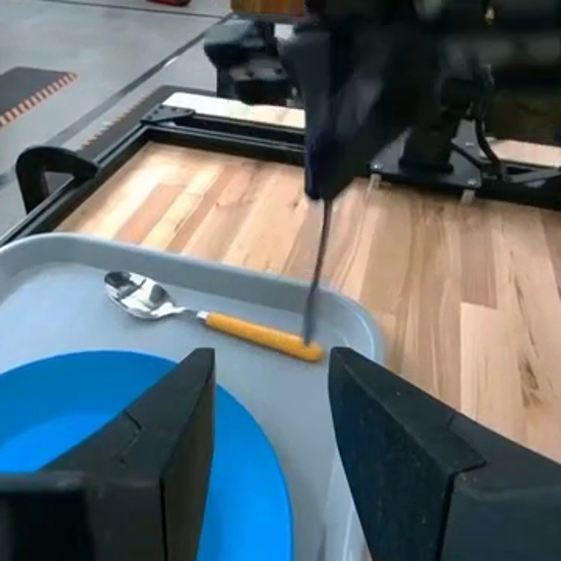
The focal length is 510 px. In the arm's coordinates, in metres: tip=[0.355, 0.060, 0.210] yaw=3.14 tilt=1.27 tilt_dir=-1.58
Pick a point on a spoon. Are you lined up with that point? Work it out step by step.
Spoon: pixel (198, 317)
Where the gripper would land if lowered vertically: below the picture
Offset right in the picture ≈ -0.037 m
Offset up in the picture ≈ 0.253 m
Picture right, in the arm's axes = (cos(yaw), sin(yaw)) = (cos(3.14), sin(3.14)) = (-1.000, 0.002)
Picture up, in the arm's axes = (-sin(yaw), cos(yaw)) = (-0.002, -1.000)
Move = offset right × picture right + offset up × picture up = -0.037 × (-1.000, 0.002) + 0.253 × (-0.002, -1.000) = (0.036, -0.253) m
New position = tip + move = (0.355, 0.060) + (0.036, -0.253) = (0.391, -0.193) m
Length of the move = √(0.036² + (-0.253)²) = 0.256 m
Lined up (within 0.02 m)? 0.256 ≥ 0.02, so no
